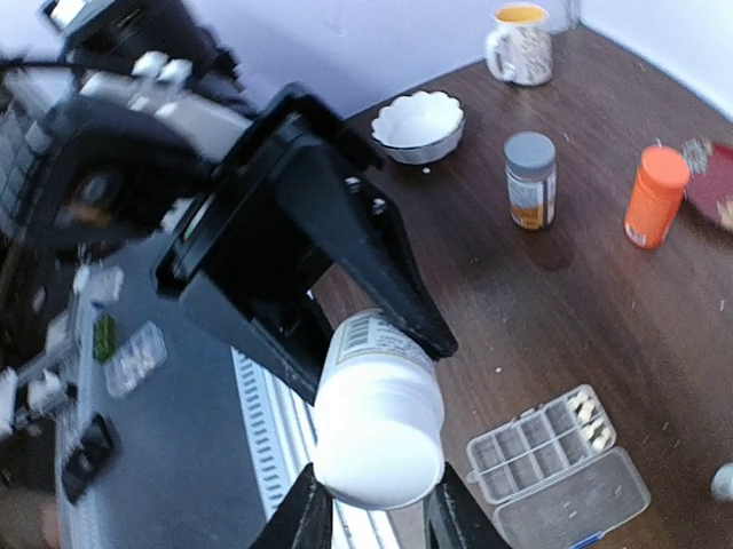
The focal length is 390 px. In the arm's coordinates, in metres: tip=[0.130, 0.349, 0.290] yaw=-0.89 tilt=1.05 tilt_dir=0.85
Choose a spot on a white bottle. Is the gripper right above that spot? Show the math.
White bottle: at (378, 412)
Spot straight below the gripper: (378, 479)
Gap right in the image ≈ 0.009 m
Gap up in the image ≈ 0.012 m
Image right, in the arm's axes = (cos(yaw), sin(yaw)) = (cos(-0.89), sin(-0.89)) = (0.629, -0.777)
Image up, in the arm's axes = (-sin(yaw), cos(yaw)) = (0.777, 0.629)
Move = gap right × image right + gap up × image up = 0.009 × (0.629, -0.777) + 0.012 × (0.777, 0.629) = (0.015, 0.001) m
New position = tip + move = (0.130, 0.349) + (0.015, 0.001) = (0.145, 0.350) m
Distance to move = √(0.015² + 0.001²) = 0.015 m
Lined up (within 0.02 m)? 0.015 < 0.02, so yes
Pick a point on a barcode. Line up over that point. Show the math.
Barcode: at (357, 337)
Spot straight below the gripper: (378, 479)
Gap right in the image ≈ -0.001 m
Gap up in the image ≈ 0.037 m
Image right, in the arm's axes = (cos(yaw), sin(yaw)) = (cos(-0.89), sin(-0.89)) = (0.629, -0.777)
Image up, in the arm's axes = (-sin(yaw), cos(yaw)) = (0.777, 0.629)
Move = gap right × image right + gap up × image up = -0.001 × (0.629, -0.777) + 0.037 × (0.777, 0.629) = (0.028, 0.024) m
New position = tip + move = (0.130, 0.349) + (0.028, 0.024) = (0.158, 0.373) m
Distance to move = √(0.028² + 0.024²) = 0.037 m
Lined up already (within 0.02 m)? 0.037 ≥ 0.02, so no
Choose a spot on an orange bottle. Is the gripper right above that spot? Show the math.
Orange bottle: at (662, 176)
Spot straight below the gripper: (378, 479)
Gap right in the image ≈ 0.237 m
Gap up in the image ≈ 0.228 m
Image right, in the arm's axes = (cos(yaw), sin(yaw)) = (cos(-0.89), sin(-0.89)) = (0.629, -0.777)
Image up, in the arm's axes = (-sin(yaw), cos(yaw)) = (0.777, 0.629)
Move = gap right × image right + gap up × image up = 0.237 × (0.629, -0.777) + 0.228 × (0.777, 0.629) = (0.326, -0.041) m
New position = tip + move = (0.130, 0.349) + (0.326, -0.041) = (0.456, 0.308) m
Distance to move = √(0.326² + (-0.041)²) = 0.329 m
Lined up (within 0.02 m)? 0.329 ≥ 0.02, so no
